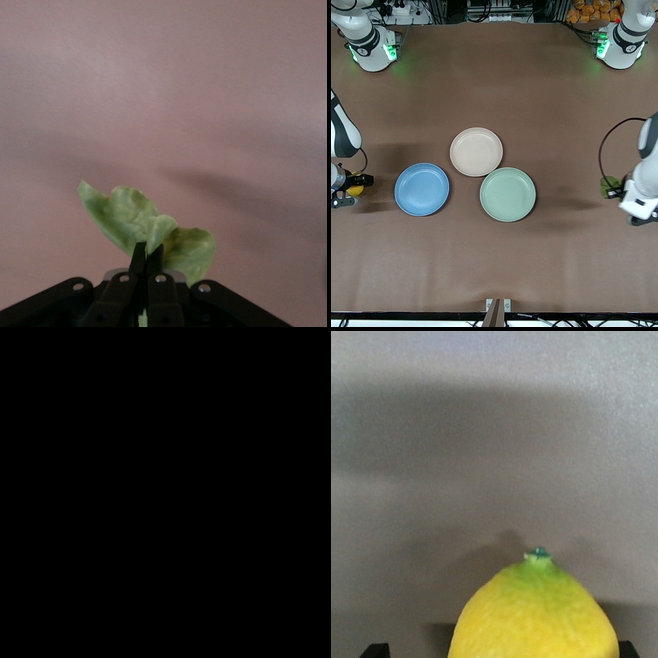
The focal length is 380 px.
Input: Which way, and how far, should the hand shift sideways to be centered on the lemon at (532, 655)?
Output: Right by 12 mm.
